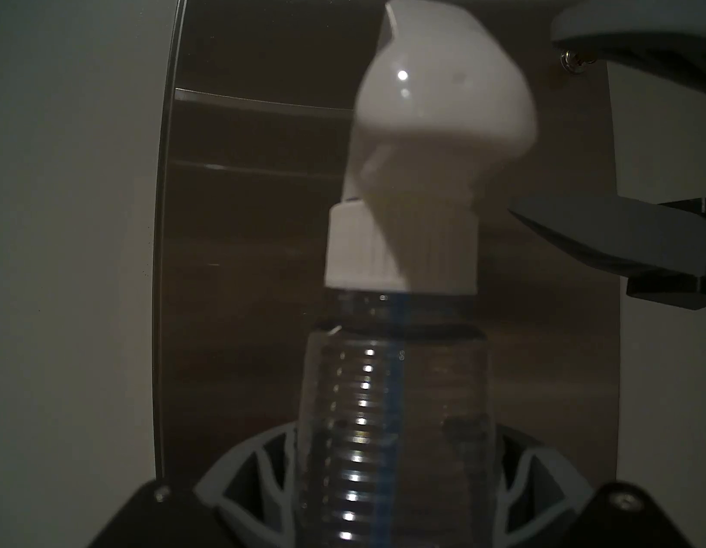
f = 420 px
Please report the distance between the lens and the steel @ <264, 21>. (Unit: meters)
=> Approx. 0.257 m.
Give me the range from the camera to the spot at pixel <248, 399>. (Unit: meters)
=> Approx. 0.238 m.
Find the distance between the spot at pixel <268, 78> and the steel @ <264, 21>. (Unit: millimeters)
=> Approx. 39 mm.
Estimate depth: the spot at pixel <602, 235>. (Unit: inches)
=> Approx. 5.7 in.
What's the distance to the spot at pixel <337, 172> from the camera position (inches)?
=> Approx. 10.1 in.
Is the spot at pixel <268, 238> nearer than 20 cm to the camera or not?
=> No.
